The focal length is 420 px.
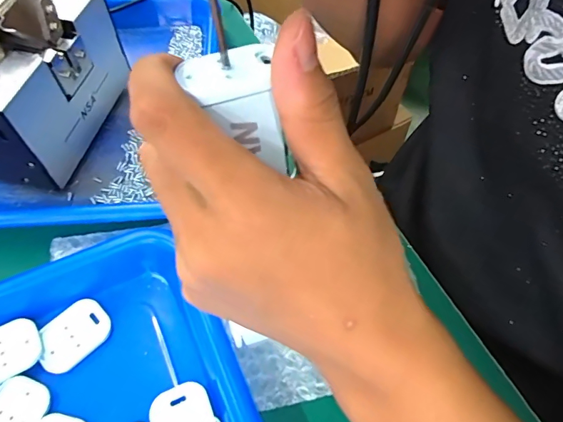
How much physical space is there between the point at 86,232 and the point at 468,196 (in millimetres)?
241

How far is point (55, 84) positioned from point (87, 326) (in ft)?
0.484

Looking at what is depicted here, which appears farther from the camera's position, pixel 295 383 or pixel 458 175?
pixel 458 175

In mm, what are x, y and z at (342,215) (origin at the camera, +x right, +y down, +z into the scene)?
(20, 1, 141)

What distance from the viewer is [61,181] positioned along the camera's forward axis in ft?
0.922

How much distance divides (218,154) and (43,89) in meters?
0.180

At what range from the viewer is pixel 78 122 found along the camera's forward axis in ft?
0.937

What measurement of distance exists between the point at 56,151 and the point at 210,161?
192mm

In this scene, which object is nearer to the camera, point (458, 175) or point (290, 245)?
point (290, 245)

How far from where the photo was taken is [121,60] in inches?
12.77

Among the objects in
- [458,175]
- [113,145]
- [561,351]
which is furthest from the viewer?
[113,145]

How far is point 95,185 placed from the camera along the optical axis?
289mm

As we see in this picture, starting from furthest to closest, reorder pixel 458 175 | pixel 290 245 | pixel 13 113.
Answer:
1. pixel 458 175
2. pixel 13 113
3. pixel 290 245

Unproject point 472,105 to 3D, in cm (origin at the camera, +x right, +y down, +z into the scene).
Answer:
(11.5, -6.4, 26.0)

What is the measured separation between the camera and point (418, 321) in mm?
156

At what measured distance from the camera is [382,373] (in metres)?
0.153

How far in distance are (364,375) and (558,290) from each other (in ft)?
0.372

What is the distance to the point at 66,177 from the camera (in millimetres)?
285

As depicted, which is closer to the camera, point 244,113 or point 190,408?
point 244,113

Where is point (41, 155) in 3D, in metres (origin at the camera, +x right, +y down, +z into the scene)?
(-0.149, -0.034, 0.256)

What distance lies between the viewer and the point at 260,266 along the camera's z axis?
0.137m

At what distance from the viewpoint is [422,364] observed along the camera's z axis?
0.151 metres

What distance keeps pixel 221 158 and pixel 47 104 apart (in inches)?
7.29
